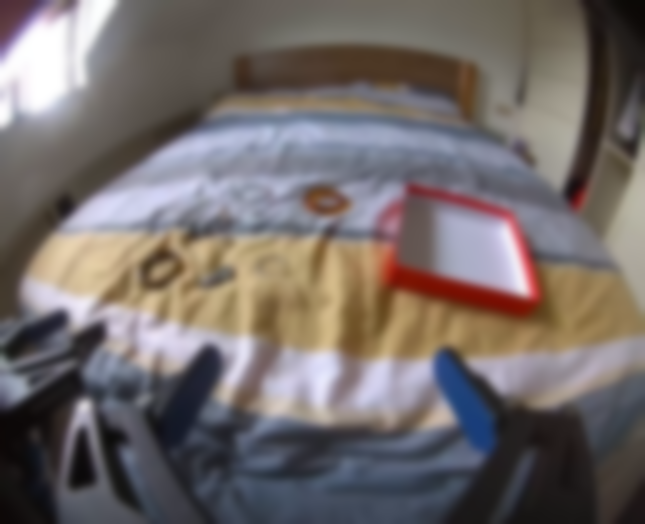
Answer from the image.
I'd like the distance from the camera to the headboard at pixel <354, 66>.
about 52 inches
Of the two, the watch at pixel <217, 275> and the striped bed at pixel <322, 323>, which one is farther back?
the watch
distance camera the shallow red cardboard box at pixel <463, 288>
about 10 inches
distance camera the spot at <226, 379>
about 8 inches
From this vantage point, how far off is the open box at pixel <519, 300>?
about 9 inches
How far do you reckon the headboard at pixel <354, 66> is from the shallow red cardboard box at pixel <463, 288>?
about 73 inches
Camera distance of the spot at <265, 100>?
about 49 inches
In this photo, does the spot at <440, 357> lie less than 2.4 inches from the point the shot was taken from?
no
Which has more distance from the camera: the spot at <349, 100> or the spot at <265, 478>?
the spot at <349, 100>
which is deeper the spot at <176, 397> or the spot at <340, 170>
the spot at <340, 170>
